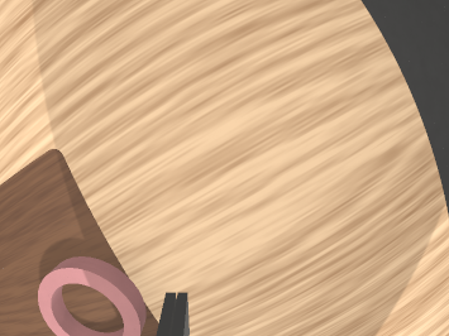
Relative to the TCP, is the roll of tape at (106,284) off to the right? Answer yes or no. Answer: no
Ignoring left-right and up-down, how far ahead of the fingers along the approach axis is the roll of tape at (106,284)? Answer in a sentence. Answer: Along the gripper's pointing direction, the roll of tape at (106,284) lies ahead of the fingertips by 11.3 centimeters.
